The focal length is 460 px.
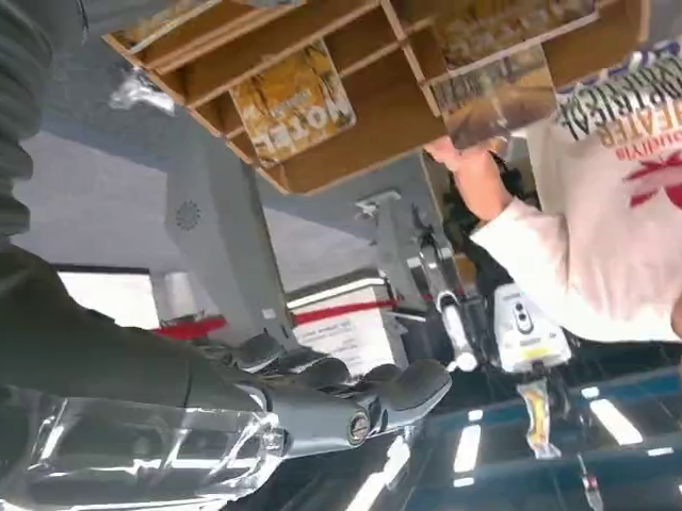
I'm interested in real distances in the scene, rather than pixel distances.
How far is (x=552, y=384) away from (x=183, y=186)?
1.755m

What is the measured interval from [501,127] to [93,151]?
213.1 centimetres

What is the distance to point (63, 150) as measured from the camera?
75.29 inches

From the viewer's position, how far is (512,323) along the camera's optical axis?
200.6cm

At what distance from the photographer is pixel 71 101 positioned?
164.9cm

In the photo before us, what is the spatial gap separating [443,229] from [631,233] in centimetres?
148.4

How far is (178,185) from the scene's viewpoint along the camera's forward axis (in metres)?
1.501

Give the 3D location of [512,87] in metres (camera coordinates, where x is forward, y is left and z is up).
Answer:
(0.236, -0.087, 0.086)

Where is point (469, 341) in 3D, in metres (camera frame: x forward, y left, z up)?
(2.154, -0.600, -0.402)

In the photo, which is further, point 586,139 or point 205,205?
point 205,205

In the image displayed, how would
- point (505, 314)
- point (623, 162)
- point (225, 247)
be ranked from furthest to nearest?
point (505, 314) → point (225, 247) → point (623, 162)

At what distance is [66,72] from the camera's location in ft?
4.988

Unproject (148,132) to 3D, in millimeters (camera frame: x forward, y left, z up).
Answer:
(1989, 833, 533)

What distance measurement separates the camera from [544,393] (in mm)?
1932

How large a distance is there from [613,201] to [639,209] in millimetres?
44

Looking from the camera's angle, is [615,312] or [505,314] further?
[505,314]

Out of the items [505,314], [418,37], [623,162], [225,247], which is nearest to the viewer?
[418,37]

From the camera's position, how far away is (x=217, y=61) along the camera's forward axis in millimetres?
225

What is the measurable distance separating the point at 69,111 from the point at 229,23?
6.013 feet

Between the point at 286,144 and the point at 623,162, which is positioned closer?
the point at 286,144

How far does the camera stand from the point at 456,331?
216.9 cm

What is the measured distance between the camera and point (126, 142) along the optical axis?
2.000 metres
